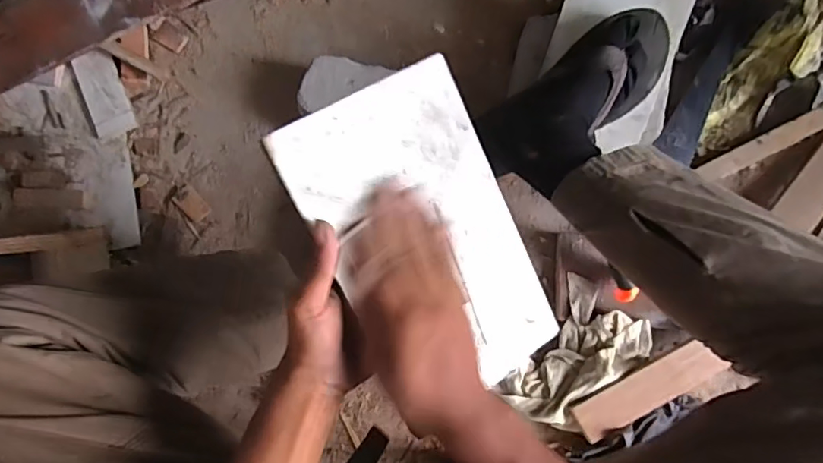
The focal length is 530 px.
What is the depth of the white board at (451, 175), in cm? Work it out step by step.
Opposite edges: (351, 95), (494, 387)
True size ≈ 24.3 cm
Apparent size = √((494 − 351)² + (387 − 95)²) = 325 px
Distance from the camera = focal length × true size / apparent size = 530 × 24.3 / 325 = 39.6 cm
